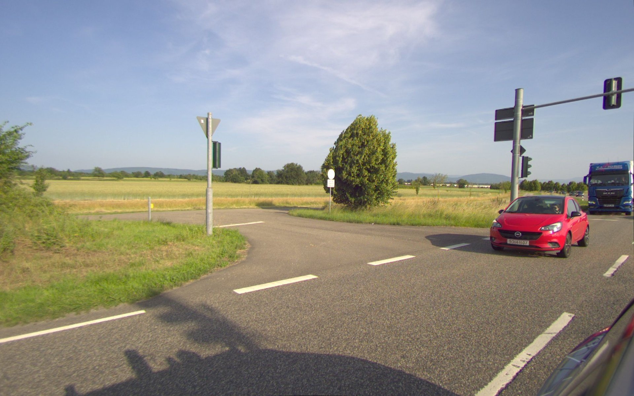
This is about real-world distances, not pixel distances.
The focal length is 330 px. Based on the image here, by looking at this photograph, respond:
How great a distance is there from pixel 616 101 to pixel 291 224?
635 inches

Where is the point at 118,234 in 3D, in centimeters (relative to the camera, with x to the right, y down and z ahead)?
(-617, 123, 1042)

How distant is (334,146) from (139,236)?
17928mm

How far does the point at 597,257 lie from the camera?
761 cm

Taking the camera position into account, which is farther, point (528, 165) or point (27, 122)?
point (528, 165)

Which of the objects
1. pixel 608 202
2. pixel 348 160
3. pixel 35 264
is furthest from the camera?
pixel 608 202

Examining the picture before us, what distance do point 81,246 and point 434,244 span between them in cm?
959

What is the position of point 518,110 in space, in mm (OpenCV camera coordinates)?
(11325, -4463, 18019)

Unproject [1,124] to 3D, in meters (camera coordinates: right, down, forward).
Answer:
(-11.03, -2.36, 11.63)

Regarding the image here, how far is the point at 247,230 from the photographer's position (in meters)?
13.3

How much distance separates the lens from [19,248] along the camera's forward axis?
7488mm

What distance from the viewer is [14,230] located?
23.8ft

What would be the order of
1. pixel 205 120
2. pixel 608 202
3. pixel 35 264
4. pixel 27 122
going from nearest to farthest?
pixel 35 264 → pixel 205 120 → pixel 27 122 → pixel 608 202

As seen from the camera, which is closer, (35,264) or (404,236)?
(35,264)

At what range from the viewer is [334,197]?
2450 centimetres

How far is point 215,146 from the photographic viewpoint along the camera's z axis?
1112 centimetres

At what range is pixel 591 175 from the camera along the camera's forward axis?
2475 centimetres

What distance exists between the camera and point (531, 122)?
1796 centimetres

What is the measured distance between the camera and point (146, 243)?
9.30m

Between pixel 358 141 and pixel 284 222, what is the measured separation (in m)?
9.38

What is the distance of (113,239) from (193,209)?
17.7m

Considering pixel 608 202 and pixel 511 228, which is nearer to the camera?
pixel 511 228

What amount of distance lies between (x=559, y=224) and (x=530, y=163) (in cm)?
1212
